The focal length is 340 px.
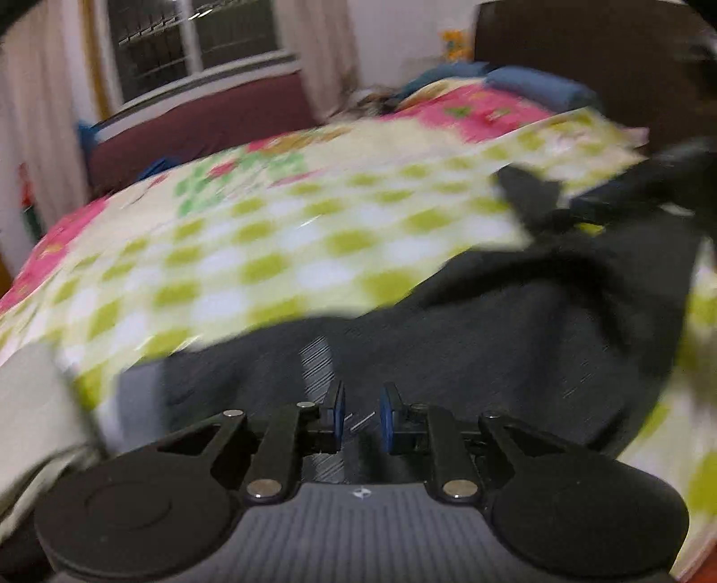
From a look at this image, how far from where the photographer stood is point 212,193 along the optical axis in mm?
659

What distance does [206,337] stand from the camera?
28.9 centimetres

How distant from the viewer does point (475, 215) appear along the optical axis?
0.437 m

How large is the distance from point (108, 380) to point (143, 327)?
0.238ft

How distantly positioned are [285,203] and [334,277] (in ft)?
0.844

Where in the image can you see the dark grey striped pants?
(471,350)

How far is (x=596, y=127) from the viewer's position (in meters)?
0.628

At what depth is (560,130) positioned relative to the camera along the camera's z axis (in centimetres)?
64.9

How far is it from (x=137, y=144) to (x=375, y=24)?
1.797 metres

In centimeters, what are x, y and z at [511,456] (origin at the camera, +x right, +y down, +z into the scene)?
(3.5, 3.5, 6.8)

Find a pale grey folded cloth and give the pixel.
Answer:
[32,403]

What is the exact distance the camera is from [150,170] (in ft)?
4.830

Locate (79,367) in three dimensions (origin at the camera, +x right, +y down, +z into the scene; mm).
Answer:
(-322, 66, 272)

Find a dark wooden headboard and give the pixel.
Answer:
(573, 54)

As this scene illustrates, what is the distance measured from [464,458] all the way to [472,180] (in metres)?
0.602

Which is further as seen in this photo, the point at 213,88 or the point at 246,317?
the point at 213,88

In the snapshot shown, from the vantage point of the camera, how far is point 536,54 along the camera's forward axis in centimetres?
85.2

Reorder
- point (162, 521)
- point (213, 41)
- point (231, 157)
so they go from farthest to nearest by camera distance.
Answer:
point (213, 41) > point (231, 157) > point (162, 521)

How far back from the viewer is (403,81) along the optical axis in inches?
77.54

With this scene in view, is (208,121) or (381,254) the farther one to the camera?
(208,121)
